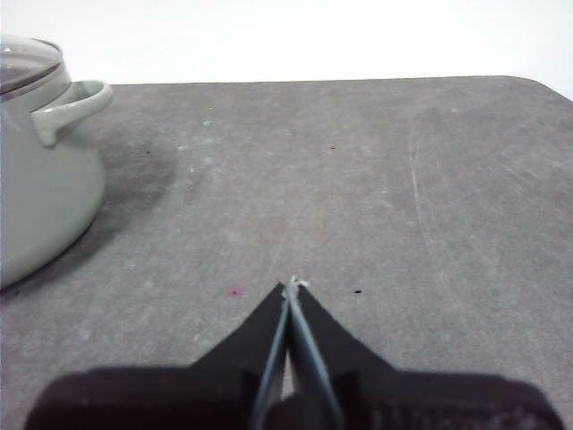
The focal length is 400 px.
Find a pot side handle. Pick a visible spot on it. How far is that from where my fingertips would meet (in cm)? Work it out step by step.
Where the fingertips would meet: at (293, 291), depth ≈ 13.4 cm
Pot side handle: at (84, 98), depth ≈ 29.7 cm
Forward = object depth - fingertip depth = 29.7 - 13.4 = 16.3 cm
Right of the fingertips ≈ -15.3 cm
Down from the fingertips ≈ -11.1 cm
Total distance = √(forward² + right² + down²) = √(16.3² + (-15.3)² + (-11.1)²) = 25.0 cm
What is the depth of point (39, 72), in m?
0.266
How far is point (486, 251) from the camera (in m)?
0.325
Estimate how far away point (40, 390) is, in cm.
23.1
